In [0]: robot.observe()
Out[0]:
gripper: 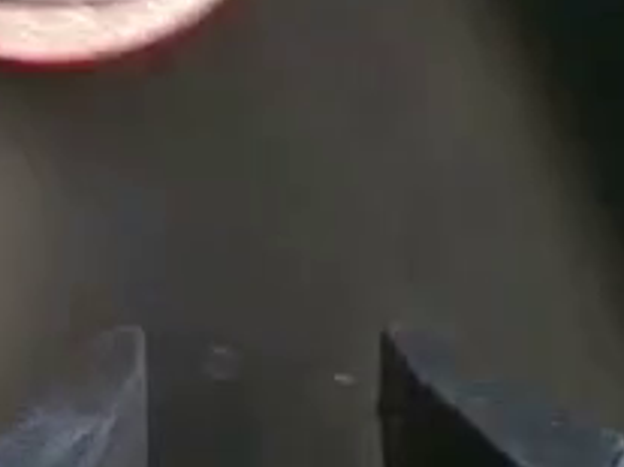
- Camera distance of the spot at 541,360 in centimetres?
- approx. 17 cm
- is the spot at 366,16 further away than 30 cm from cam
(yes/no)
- no
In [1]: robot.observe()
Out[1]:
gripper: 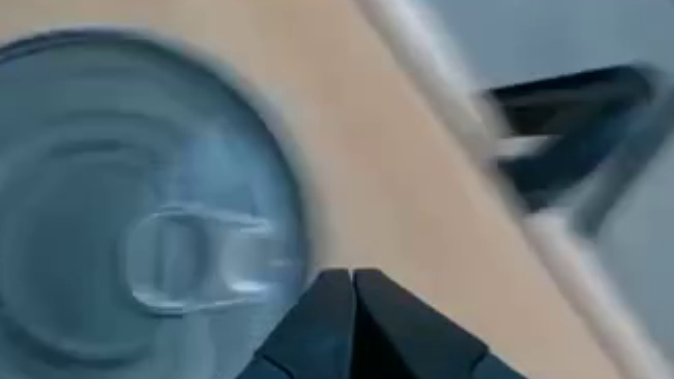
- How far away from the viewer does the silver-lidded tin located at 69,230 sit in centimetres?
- approx. 13 cm
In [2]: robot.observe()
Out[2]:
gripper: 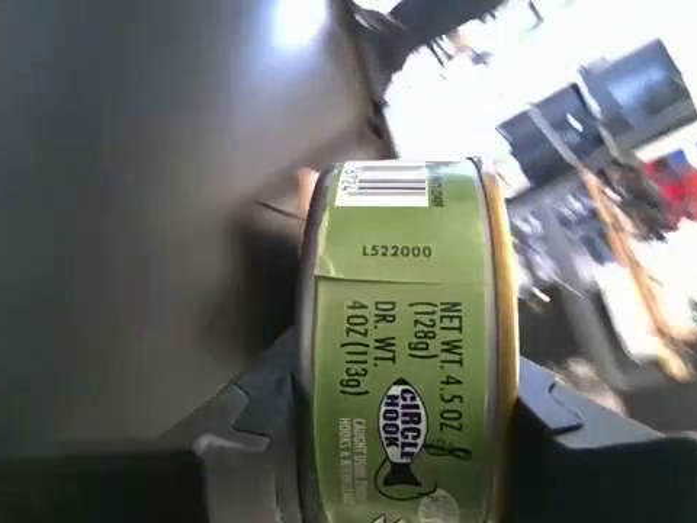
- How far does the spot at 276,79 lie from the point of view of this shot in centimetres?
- approx. 43 cm
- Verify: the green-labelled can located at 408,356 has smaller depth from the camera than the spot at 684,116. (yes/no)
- yes
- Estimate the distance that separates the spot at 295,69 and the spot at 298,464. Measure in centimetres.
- approx. 46 cm
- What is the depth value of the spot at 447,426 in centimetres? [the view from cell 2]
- approx. 7 cm
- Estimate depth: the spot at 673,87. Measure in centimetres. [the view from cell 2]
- approx. 287 cm
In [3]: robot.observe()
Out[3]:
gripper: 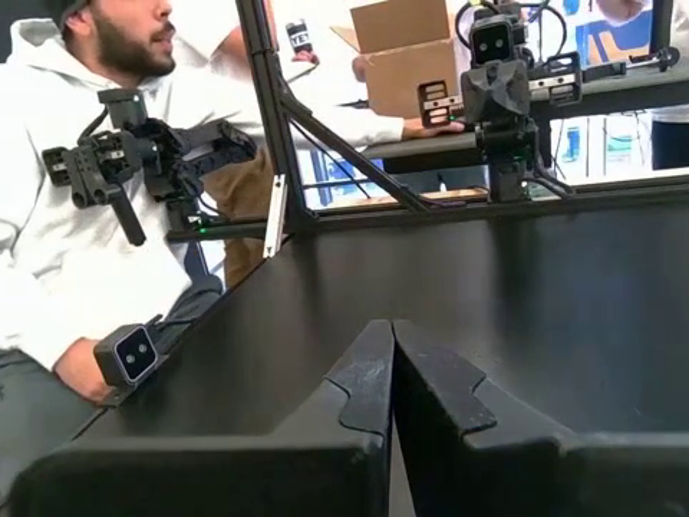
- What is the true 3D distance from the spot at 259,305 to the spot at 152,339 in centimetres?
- approx. 13 cm
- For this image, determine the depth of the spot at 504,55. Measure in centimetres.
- approx. 54 cm
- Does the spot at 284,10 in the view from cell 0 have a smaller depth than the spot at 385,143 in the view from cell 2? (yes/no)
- yes
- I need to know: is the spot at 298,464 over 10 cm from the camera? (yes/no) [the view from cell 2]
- no
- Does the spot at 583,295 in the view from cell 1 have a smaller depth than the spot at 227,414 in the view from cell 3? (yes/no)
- yes
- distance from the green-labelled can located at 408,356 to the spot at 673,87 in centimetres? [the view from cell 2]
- approx. 358 cm
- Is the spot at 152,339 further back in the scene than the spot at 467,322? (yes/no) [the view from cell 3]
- yes
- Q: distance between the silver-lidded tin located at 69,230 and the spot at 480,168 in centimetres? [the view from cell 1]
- approx. 12 cm
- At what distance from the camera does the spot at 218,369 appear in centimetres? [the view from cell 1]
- approx. 13 cm
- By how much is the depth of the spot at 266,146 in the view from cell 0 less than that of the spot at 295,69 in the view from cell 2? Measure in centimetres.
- 31 cm
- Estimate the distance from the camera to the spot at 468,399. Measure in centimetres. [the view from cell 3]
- approx. 7 cm
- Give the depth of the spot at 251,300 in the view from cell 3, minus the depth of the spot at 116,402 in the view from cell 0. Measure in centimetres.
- 50 cm
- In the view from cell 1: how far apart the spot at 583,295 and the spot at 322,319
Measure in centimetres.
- approx. 17 cm
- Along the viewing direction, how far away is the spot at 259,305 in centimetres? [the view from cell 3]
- approx. 57 cm
